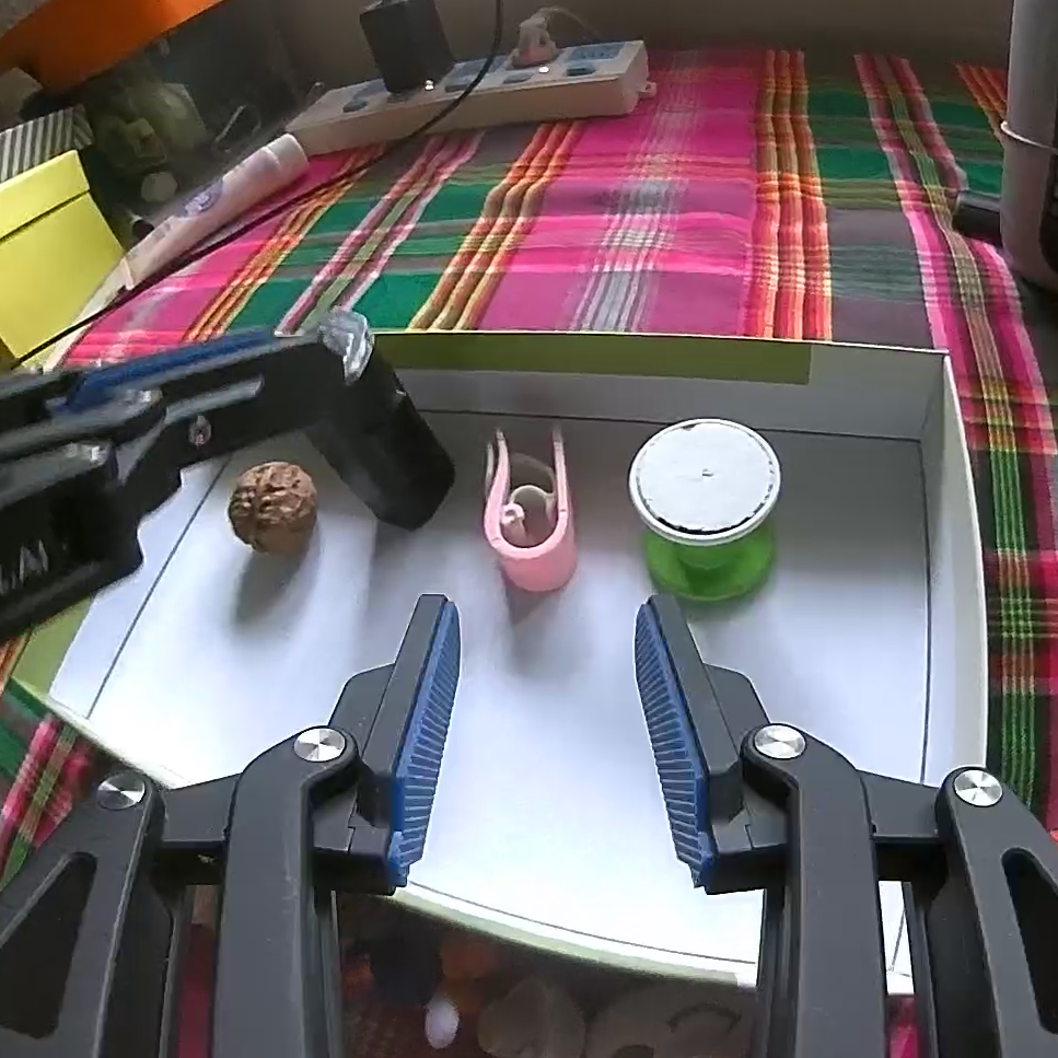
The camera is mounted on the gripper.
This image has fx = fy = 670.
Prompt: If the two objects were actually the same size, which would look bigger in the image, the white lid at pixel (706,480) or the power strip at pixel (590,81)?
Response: the white lid

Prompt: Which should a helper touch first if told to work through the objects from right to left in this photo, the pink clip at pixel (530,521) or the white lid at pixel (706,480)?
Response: the white lid

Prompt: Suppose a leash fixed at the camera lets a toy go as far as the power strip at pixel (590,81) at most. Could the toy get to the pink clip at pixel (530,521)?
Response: yes

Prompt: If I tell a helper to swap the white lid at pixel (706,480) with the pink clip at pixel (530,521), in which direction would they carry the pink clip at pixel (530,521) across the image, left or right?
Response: right

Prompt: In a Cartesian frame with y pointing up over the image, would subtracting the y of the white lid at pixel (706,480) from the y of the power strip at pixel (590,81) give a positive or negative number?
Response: positive

